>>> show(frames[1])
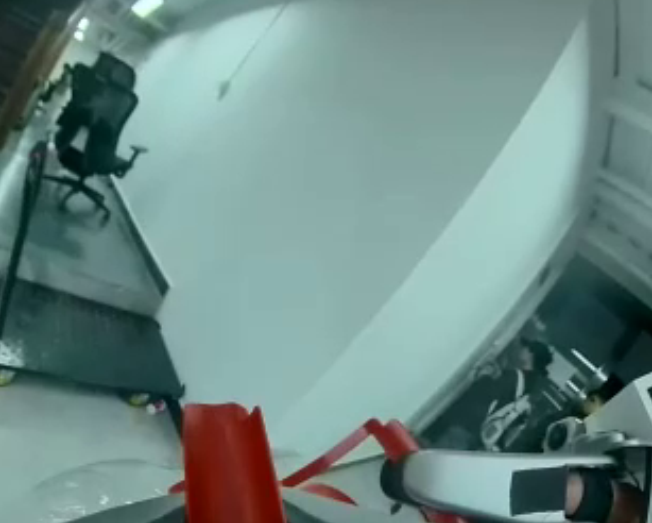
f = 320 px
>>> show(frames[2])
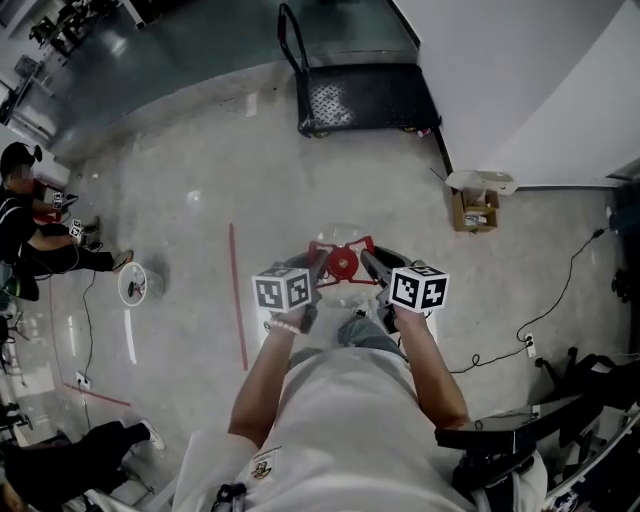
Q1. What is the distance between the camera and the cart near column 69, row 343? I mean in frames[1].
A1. Approx. 1.02 m

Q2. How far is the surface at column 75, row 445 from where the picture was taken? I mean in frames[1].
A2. Approx. 0.80 m

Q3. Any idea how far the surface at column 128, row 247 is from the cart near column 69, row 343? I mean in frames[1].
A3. Approx. 1.12 m

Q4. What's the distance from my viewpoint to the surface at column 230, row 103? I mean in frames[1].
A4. Approx. 2.10 m

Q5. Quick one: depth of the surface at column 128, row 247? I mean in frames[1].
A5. Approx. 2.00 m

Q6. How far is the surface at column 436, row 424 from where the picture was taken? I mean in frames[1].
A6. Approx. 2.54 m

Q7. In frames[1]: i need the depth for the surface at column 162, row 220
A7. Approx. 2.03 m

